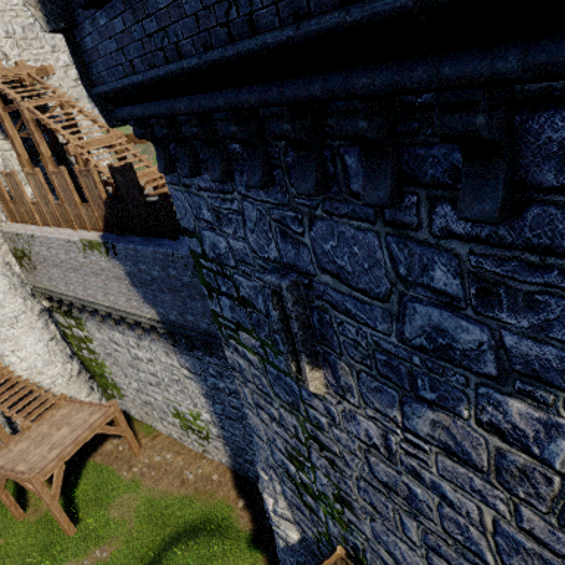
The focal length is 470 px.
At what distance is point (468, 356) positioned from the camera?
153 inches

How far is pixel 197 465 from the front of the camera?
19.7 m

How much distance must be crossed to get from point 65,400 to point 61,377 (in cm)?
165

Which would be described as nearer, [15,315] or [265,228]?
[265,228]

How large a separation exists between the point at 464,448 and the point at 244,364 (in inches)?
213

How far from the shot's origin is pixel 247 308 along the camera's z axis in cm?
783

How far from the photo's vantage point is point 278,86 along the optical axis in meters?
4.05

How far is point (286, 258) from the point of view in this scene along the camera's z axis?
6.01 meters

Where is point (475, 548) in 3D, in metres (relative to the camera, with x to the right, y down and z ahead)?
(2.21, 3.04, 4.92)

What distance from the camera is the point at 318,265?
541 centimetres

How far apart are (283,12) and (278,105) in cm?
76

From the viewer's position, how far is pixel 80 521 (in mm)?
18758

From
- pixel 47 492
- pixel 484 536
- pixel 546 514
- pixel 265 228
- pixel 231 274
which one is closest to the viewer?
pixel 546 514

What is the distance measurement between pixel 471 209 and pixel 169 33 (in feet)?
12.1

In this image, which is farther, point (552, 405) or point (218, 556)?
point (218, 556)

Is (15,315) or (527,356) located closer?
(527,356)

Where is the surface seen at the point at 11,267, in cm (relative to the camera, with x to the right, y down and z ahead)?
(-1163, -53, 2203)

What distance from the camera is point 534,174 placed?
9.26 feet

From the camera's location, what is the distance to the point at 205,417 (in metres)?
18.3

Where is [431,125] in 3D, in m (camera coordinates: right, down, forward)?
(1.07, -1.10, 3.36)

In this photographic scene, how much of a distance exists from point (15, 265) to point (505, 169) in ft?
76.6

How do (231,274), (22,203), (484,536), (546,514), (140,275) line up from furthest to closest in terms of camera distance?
(22,203) → (140,275) → (231,274) → (484,536) → (546,514)

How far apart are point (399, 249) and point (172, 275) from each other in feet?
34.6
